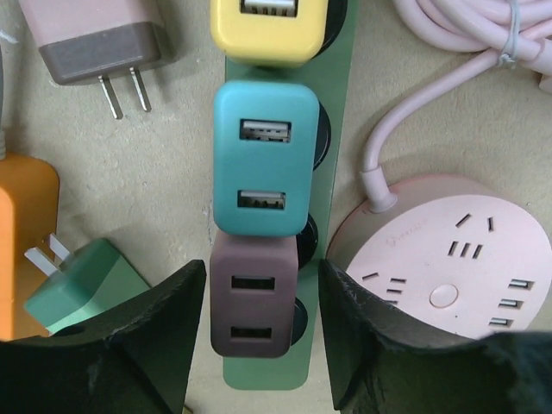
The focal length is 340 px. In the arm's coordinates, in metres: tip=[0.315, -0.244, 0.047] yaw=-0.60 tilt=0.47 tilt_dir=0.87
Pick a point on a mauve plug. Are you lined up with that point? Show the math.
Mauve plug: at (254, 315)
Where the gripper would land: (261, 266)
Gap right in the image ≈ -0.003 m
Gap up in the image ≈ 0.010 m (measured parallel to the ground, though from here the point appears below the landing spot)
Image right, in the arm's axes = (cos(yaw), sin(yaw)) = (cos(-0.60), sin(-0.60)) = (0.825, -0.565)
Image up, in the arm's axes = (-sin(yaw), cos(yaw)) = (0.565, 0.825)
Move = gap right × image right + gap up × image up = -0.003 × (0.825, -0.565) + 0.010 × (0.565, 0.825) = (0.003, 0.010) m
Target = tip + move = (0.315, -0.244) + (0.003, 0.010) = (0.318, -0.234) m
Length of the move = √(0.003² + 0.010²) = 0.010 m
Lined up (within 0.02 m)? 0.010 < 0.02, so yes
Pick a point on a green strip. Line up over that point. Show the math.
Green strip: at (335, 52)
Where the gripper would land: (261, 266)
Gap right in the image ≈ 0.027 m
Gap up in the image ≈ 0.086 m
Image right, in the arm's axes = (cos(yaw), sin(yaw)) = (cos(-0.60), sin(-0.60)) = (0.825, -0.565)
Image up, in the arm's axes = (-sin(yaw), cos(yaw)) = (0.565, 0.825)
Move = gap right × image right + gap up × image up = 0.027 × (0.825, -0.565) + 0.086 × (0.565, 0.825) = (0.071, 0.056) m
Target = tip + move = (0.315, -0.244) + (0.071, 0.056) = (0.386, -0.188) m
Length of the move = √(0.071² + 0.056²) = 0.090 m
Lined up already (within 0.02 m)? 0.090 ≥ 0.02, so no
